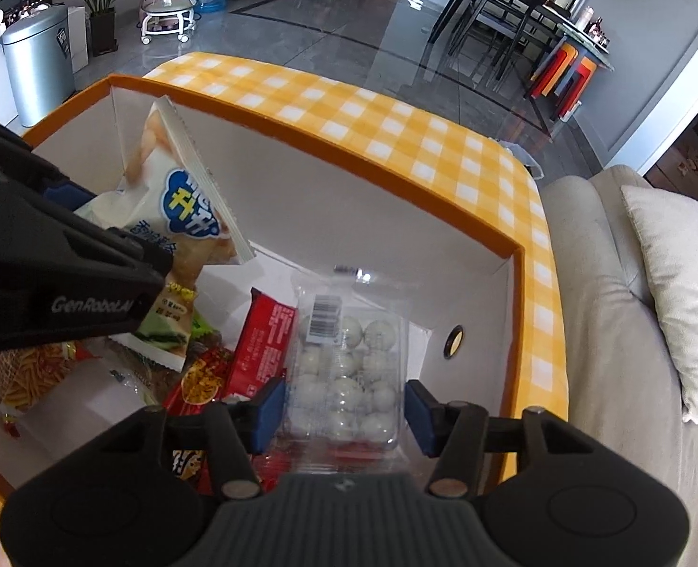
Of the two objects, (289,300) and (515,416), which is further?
(289,300)

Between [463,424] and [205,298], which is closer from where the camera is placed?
[463,424]

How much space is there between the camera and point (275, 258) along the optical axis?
25.7 cm

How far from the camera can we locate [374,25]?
1.983m

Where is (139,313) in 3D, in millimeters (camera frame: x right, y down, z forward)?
(-64, 8, 95)

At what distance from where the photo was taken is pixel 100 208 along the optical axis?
0.118 meters

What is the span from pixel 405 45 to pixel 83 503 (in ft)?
8.029

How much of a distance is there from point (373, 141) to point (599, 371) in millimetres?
414

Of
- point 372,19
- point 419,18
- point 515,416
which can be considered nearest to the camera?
point 515,416

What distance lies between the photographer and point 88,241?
0.243 ft

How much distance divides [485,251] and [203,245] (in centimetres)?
14.6

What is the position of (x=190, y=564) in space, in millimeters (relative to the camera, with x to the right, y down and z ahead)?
(-22, 38, 34)

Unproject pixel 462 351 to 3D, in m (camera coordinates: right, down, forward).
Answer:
(0.066, 0.039, 0.198)

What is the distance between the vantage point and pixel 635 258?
0.461m

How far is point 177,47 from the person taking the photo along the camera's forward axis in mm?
1196

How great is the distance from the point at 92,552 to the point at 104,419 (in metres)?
0.177

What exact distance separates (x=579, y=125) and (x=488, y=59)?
3.092ft

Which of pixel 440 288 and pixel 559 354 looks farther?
pixel 559 354

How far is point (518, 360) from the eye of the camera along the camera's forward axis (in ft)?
0.446

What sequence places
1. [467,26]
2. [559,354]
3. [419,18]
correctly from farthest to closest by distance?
[419,18], [467,26], [559,354]

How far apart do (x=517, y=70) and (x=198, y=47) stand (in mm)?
2616

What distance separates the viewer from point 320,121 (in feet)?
1.237

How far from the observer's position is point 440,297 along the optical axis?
22.8cm
